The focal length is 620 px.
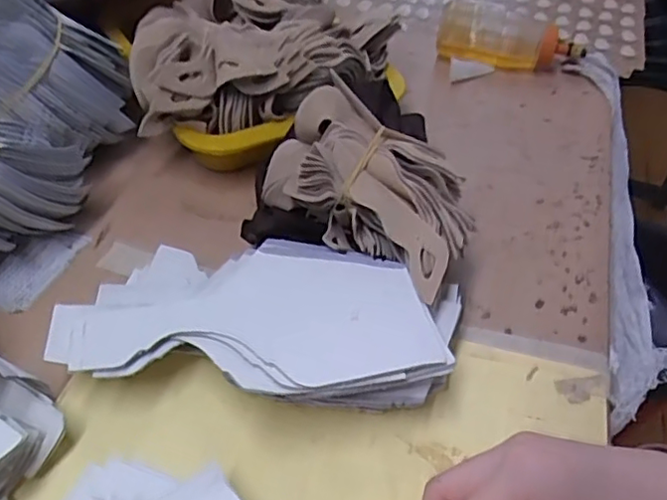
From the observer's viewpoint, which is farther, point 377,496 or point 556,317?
point 556,317

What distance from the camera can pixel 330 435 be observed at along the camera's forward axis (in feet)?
1.150

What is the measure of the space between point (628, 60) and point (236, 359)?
60.3cm

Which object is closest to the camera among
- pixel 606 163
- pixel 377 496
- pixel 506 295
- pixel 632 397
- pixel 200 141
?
pixel 377 496

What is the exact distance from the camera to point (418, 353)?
1.101 ft

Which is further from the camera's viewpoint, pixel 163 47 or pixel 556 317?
pixel 163 47

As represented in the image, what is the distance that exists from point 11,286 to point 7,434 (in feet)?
0.455

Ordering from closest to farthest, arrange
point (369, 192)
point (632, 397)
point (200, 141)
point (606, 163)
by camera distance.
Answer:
point (369, 192) → point (200, 141) → point (606, 163) → point (632, 397)

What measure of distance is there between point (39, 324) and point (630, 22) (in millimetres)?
740

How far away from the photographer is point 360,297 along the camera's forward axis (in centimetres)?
36.3

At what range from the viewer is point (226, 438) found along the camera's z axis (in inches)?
13.55

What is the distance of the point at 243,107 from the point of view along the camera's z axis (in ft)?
1.558

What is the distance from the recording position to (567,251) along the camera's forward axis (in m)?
0.452

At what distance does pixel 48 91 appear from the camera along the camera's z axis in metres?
0.440

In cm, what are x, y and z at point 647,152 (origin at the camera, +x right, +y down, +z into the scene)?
(72.7, -22.5, 140.5)

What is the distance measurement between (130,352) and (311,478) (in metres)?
0.121

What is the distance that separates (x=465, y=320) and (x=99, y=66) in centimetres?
31.8

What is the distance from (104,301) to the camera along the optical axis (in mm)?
379

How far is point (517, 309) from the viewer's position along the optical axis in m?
0.416

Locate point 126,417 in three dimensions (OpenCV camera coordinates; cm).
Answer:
(-11.7, 9.6, 35.4)

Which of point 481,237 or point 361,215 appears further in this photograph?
point 481,237

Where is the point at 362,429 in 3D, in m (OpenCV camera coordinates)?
(0.017, 0.105, 0.354)

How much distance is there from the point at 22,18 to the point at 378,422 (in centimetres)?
34.7
